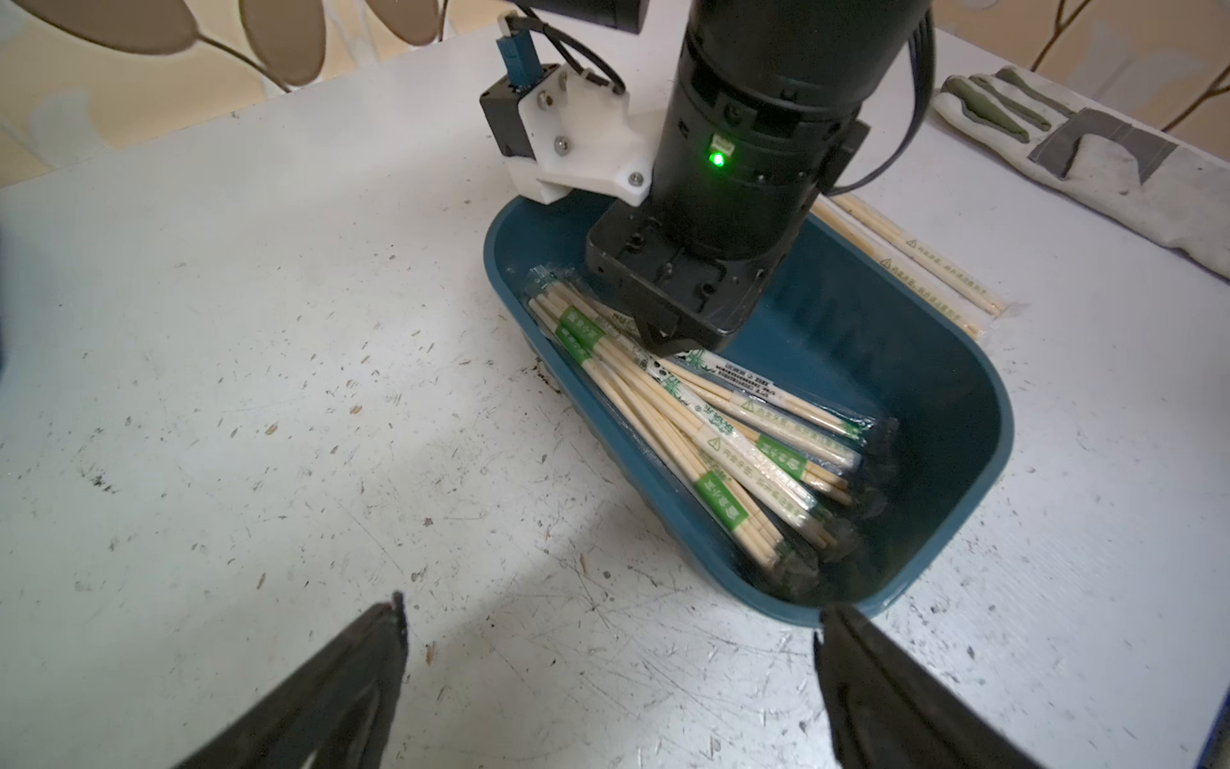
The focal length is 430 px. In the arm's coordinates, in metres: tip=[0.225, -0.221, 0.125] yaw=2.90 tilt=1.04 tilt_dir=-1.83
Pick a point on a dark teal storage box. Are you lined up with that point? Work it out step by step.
Dark teal storage box: pixel (933, 401)
Where the gripper would land if lowered vertically: (607, 650)
Gap right in the image ≈ 0.167 m
Gap up in the image ≈ 0.102 m
Image right, in the arm's axes = (cos(yaw), sin(yaw)) = (cos(2.90), sin(2.90)) = (-0.971, 0.239)
Image up, in the arm's axes = (-sin(yaw), cos(yaw)) = (-0.239, -0.971)
Move = gap right × image right + gap up × image up = 0.167 × (-0.971, 0.239) + 0.102 × (-0.239, -0.971) = (-0.187, -0.059) m
Target = tip + move = (0.225, -0.221) + (-0.187, -0.059) = (0.038, -0.280) m
Distance to move = √((-0.187)² + (-0.059)²) = 0.196 m
Lined up (within 0.02 m)? 0.196 ≥ 0.02, so no
